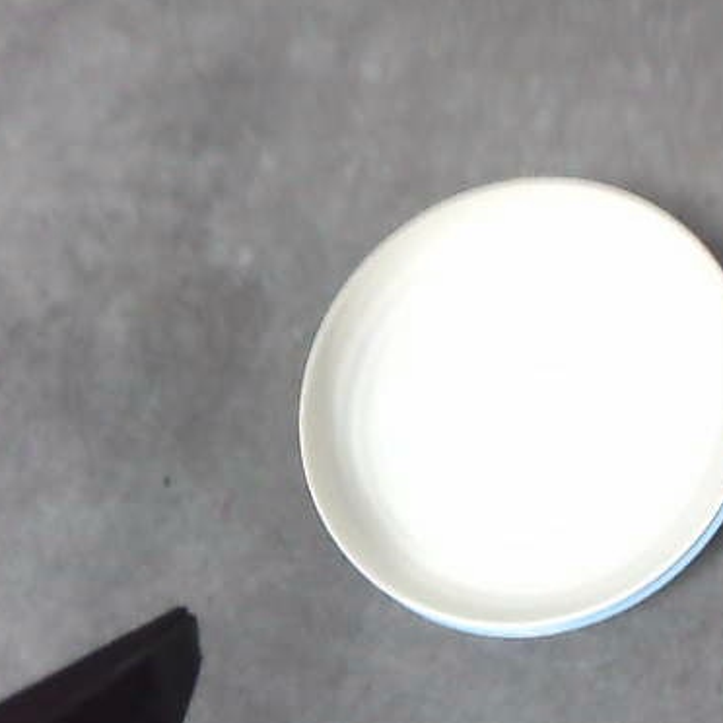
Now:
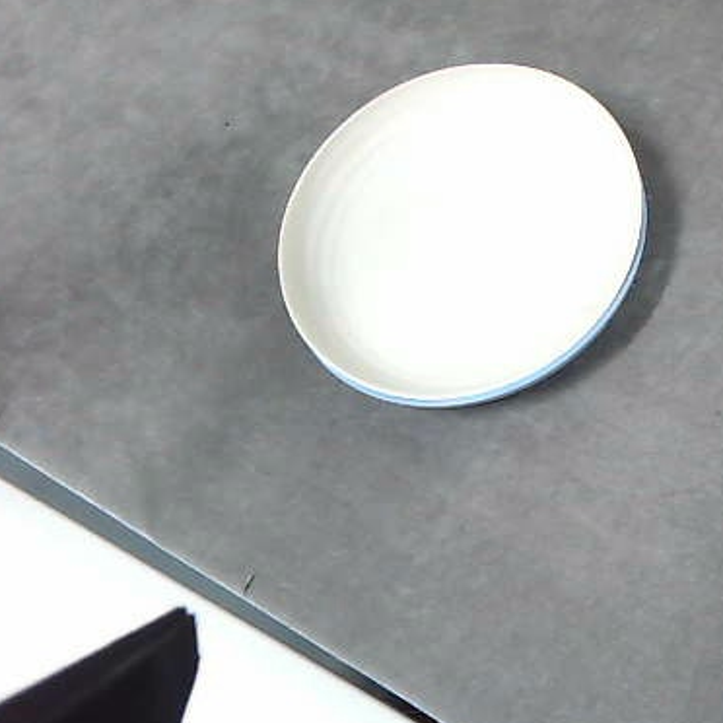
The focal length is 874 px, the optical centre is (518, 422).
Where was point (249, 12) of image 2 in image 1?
[45, 168]
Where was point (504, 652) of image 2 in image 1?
out of view
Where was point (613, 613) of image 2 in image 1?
out of view
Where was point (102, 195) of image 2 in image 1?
out of view
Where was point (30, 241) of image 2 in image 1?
out of view
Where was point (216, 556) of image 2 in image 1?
out of view
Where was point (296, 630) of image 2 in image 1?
out of view
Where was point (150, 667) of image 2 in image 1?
on the gripper
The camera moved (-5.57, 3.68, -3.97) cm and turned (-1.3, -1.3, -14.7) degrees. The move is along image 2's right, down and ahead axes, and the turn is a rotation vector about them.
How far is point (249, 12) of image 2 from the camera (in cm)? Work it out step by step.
Same point in image 1: (45, 168)
Lens distortion: small
Corrected for the turn = (45, 168) rotated by (1.3, 1.3, 14.7) degrees = (148, 40)
Disparity in x = 148 - 249 = -101 px
Pixels from centre = 148 - 518 = -370 px
Depth = (focal length * move right - pixels from centre * move ahead) / disparity = (874 * (-5.57) - (-370) * (-3.97)) / (-101) = (-4868.18 - 1468.9) / (-101) = -6337.08 / (-101) = 62.7 cm
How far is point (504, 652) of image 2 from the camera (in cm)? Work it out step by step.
Same point in image 1: out of view, so can't triangulate
Estimated depth: about 39.9 cm
